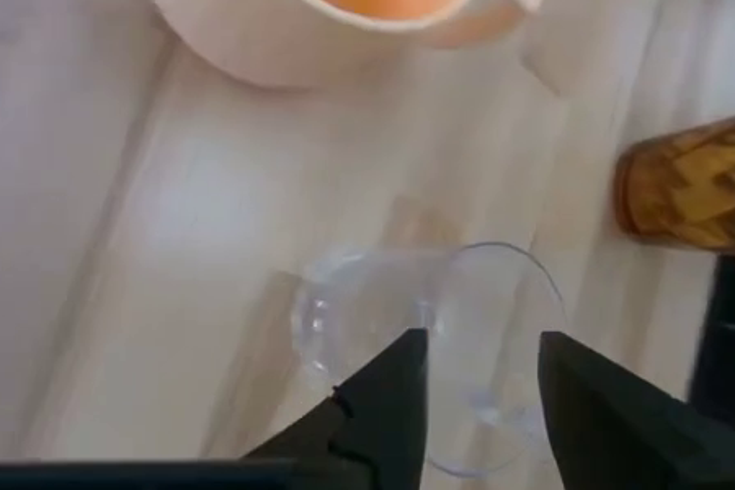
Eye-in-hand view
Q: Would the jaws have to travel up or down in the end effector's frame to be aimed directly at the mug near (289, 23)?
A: It's up in the gripper's frame.
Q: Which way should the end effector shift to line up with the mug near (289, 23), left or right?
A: Left for the mug near (289, 23).
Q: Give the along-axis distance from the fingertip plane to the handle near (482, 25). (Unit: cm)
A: 10.5 cm forward.
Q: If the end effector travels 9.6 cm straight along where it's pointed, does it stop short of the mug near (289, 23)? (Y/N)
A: N.
